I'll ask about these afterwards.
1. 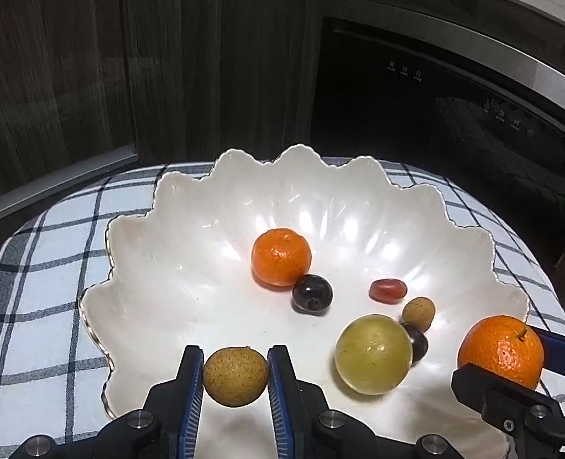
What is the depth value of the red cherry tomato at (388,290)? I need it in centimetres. 24.8 centimetres
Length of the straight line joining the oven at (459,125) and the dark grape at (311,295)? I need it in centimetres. 45.8 centimetres
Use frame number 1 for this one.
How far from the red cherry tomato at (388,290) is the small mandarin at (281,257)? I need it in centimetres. 8.7 centimetres
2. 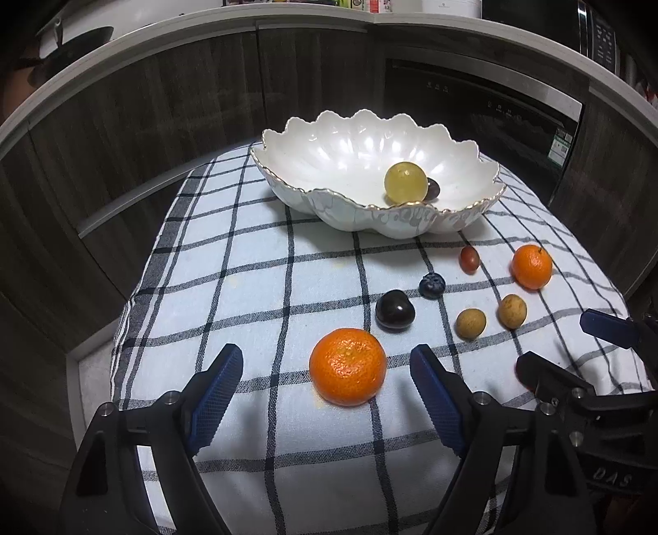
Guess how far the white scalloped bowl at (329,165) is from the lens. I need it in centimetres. 32.4 centimetres
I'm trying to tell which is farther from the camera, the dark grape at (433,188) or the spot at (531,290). the dark grape at (433,188)
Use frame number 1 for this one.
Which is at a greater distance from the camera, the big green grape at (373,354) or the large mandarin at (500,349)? the big green grape
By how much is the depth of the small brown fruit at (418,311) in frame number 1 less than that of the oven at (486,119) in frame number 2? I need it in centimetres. 21.6 centimetres
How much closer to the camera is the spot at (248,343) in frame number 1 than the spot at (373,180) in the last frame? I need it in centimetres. 8.6 centimetres
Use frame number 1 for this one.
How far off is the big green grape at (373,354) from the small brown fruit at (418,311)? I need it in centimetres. 6.9 centimetres
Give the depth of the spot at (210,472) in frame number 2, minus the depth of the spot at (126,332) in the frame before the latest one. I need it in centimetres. -5.7 centimetres
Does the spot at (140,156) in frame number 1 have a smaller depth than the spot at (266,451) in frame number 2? nope
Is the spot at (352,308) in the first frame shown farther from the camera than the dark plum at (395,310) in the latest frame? yep
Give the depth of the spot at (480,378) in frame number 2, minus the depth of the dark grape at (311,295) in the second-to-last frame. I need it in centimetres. -8.6 centimetres
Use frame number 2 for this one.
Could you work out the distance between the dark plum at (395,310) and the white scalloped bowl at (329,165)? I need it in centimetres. 24.5 centimetres
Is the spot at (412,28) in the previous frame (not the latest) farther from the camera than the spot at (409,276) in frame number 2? yep
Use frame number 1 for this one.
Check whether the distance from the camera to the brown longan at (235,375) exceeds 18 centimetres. nope
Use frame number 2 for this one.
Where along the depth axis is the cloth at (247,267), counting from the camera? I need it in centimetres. 21.3 centimetres
